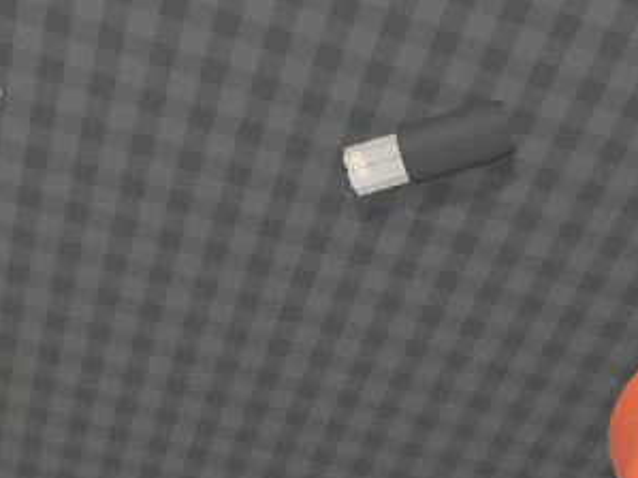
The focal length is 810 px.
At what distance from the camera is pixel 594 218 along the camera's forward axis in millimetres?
227

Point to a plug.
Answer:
[432,148]

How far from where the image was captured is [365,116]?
0.708 feet

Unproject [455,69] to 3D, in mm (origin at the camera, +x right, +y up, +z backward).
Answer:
(35, 44, -207)

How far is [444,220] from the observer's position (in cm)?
23.1

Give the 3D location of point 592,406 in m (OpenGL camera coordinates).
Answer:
(0.089, -0.054, -0.262)

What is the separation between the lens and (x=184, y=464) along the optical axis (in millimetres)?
287

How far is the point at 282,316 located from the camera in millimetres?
252

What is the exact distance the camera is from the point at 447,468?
0.280 meters

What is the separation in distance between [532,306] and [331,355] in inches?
2.52

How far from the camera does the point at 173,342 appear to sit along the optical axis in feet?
0.854

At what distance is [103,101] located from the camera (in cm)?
21.9
